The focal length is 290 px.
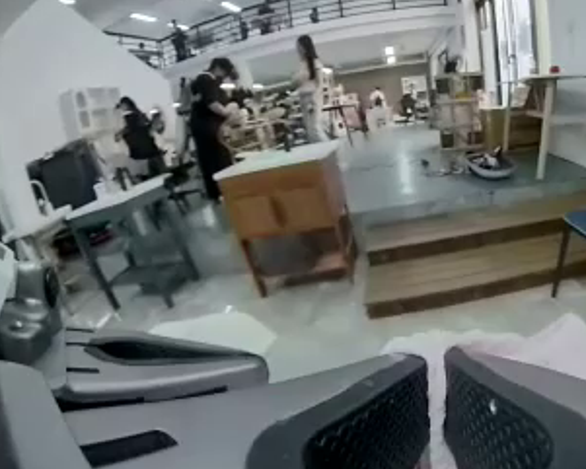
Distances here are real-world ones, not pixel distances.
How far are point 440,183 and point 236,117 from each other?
84.65 inches

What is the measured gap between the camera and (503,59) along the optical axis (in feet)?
11.176

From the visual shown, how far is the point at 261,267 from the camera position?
1.869 meters

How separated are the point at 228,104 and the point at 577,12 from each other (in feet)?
10.994

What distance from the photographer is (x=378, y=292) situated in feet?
4.540

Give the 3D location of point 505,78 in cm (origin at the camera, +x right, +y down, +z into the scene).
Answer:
(315.2, -259.4, 348.1)

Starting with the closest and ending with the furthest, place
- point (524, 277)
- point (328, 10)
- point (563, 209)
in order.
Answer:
1. point (524, 277)
2. point (563, 209)
3. point (328, 10)

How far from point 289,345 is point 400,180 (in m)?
1.571

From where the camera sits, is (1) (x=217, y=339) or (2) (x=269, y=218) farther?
(2) (x=269, y=218)

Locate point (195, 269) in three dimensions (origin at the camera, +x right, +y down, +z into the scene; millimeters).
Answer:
(-739, 260, 2415)

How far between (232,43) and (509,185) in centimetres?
720.2

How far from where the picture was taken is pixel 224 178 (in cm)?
160.4

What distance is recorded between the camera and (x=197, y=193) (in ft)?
12.756

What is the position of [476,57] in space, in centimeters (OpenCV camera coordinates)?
(322.0, -355.7, 437.7)

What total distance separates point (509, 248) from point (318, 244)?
1122 millimetres

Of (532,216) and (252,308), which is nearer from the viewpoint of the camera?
(532,216)

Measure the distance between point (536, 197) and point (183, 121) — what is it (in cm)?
316.8

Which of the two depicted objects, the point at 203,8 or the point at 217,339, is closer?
the point at 217,339

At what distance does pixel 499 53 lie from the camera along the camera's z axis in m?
3.492

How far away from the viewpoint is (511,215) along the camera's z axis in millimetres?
1371

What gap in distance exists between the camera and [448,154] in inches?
105.67

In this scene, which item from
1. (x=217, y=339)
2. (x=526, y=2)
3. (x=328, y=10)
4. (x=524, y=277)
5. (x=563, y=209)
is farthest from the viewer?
(x=328, y=10)

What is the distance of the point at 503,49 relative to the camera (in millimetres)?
3348
